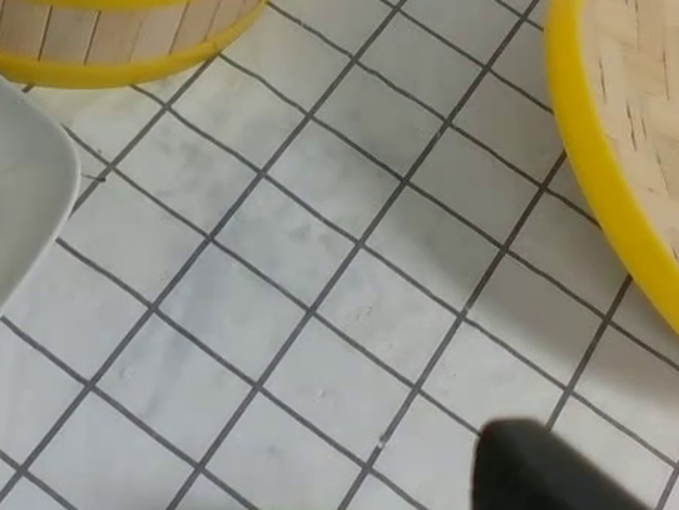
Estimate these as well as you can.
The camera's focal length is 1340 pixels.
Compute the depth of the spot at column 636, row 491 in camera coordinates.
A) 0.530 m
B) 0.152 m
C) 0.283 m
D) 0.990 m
A

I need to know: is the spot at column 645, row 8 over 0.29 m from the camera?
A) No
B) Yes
B

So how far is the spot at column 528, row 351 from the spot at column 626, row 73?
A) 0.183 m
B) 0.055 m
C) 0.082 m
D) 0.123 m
D

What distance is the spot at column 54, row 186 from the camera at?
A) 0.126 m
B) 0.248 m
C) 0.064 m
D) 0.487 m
D

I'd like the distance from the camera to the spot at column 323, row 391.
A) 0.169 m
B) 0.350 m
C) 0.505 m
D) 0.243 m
C

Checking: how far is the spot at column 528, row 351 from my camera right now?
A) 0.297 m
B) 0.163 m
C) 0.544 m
C

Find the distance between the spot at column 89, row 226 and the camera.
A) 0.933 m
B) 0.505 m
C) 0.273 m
B

